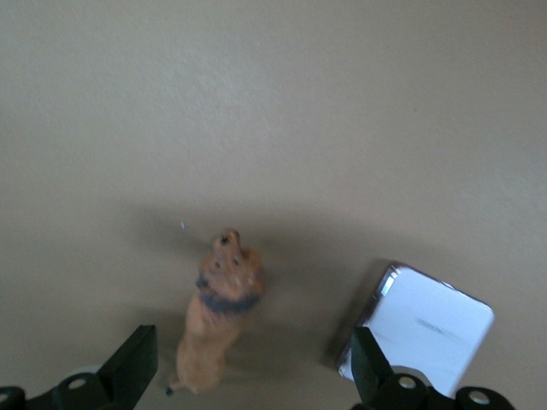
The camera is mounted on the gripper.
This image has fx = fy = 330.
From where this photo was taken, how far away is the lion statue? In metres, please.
0.180
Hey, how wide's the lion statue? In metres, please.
0.034
